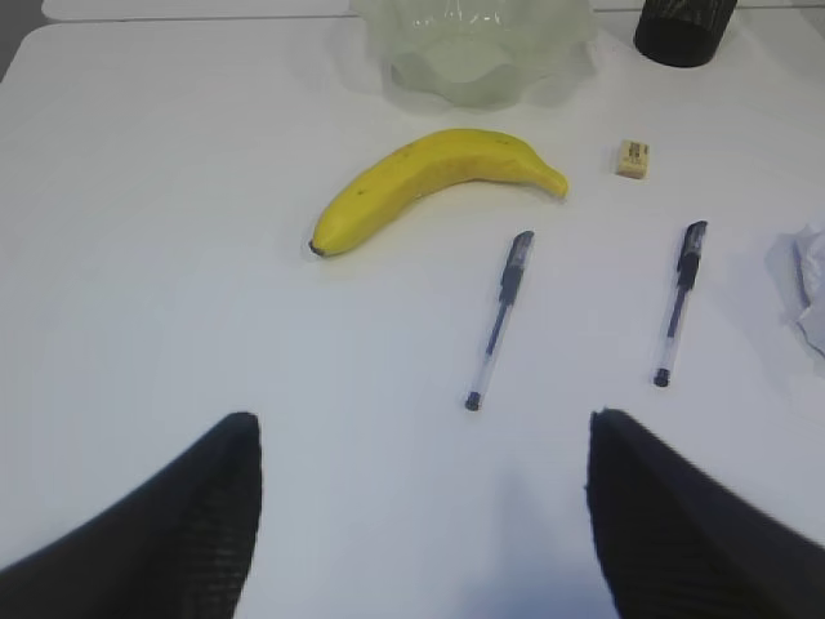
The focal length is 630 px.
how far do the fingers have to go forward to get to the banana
Roughly 37.6cm.
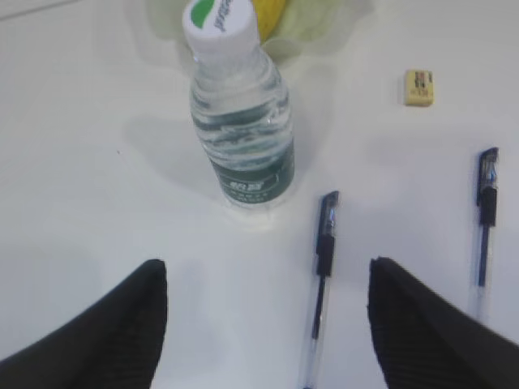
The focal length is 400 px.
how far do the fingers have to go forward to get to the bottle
Roughly 10.3cm.
